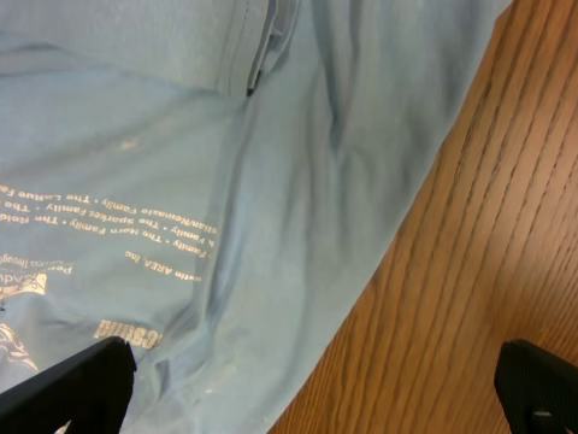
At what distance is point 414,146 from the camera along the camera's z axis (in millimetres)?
211

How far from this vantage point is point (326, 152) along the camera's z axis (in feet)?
0.717

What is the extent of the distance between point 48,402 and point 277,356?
0.691 feet

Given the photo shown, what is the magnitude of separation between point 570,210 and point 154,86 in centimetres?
24.4

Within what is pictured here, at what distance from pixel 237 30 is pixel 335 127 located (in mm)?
71

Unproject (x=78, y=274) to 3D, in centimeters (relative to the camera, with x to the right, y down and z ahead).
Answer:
(-13.7, 3.7, 26.4)

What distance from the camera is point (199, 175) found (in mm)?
232

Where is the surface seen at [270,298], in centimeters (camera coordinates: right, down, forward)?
(-1.1, 5.2, 25.3)

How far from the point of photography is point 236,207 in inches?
9.27

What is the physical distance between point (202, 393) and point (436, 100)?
0.817 ft

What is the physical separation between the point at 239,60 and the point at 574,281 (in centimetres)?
23.6

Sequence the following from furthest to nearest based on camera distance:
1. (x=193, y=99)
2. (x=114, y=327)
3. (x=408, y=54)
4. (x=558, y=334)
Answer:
(x=114, y=327) > (x=558, y=334) > (x=193, y=99) > (x=408, y=54)

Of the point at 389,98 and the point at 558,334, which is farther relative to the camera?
the point at 558,334

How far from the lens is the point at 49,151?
0.238 m

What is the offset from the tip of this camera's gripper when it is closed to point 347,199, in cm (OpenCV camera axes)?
(2.8, -4.5, 13.1)

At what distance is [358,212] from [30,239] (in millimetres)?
209

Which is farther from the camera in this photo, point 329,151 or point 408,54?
point 329,151

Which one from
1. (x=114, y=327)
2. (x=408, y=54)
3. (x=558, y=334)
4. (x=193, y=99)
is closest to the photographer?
(x=408, y=54)

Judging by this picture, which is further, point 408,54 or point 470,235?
point 470,235

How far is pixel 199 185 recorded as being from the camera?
234 millimetres

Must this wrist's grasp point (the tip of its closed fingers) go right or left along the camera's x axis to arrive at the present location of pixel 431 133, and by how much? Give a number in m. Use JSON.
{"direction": "right", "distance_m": 0.072}

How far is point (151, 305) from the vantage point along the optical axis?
0.266m

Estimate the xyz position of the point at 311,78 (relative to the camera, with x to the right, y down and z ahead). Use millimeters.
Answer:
(12, -73, 207)

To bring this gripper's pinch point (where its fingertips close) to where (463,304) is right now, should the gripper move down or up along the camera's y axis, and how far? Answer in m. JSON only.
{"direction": "down", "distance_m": 0.021}

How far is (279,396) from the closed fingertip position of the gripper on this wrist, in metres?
0.206

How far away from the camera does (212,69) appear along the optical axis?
0.693ft

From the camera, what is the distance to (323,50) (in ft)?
0.660
